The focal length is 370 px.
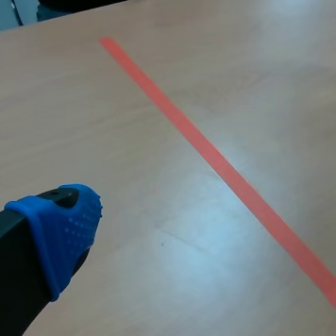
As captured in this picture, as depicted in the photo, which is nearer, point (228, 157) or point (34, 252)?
point (34, 252)

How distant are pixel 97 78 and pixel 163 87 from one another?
0.089 metres

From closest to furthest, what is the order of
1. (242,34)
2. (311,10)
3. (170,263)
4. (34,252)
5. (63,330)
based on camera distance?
(34,252), (63,330), (170,263), (242,34), (311,10)

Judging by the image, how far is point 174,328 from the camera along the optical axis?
0.947ft

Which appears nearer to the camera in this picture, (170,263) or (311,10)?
(170,263)

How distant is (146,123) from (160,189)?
0.326 ft

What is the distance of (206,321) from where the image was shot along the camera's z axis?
291 millimetres

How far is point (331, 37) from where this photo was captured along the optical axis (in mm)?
573

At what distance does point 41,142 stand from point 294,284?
1.003 feet

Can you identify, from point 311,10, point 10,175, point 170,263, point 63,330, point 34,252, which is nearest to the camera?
point 34,252

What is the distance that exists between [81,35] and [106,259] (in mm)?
382

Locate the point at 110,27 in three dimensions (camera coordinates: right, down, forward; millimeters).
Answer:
(-88, -218, 598)

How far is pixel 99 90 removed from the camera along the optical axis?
0.493 metres

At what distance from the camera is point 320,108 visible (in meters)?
0.459

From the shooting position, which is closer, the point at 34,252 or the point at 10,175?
the point at 34,252

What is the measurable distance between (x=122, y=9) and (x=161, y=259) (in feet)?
1.518

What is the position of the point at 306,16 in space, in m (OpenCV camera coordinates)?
(0.236, -0.260, 0.618)

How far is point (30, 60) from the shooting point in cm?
54.3

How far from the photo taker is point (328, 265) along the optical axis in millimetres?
314

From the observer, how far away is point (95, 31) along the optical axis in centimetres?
59.0

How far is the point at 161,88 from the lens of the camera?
1.616 ft

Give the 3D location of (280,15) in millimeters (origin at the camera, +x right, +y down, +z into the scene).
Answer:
(191, -260, 621)

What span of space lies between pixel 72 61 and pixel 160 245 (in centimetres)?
31.8
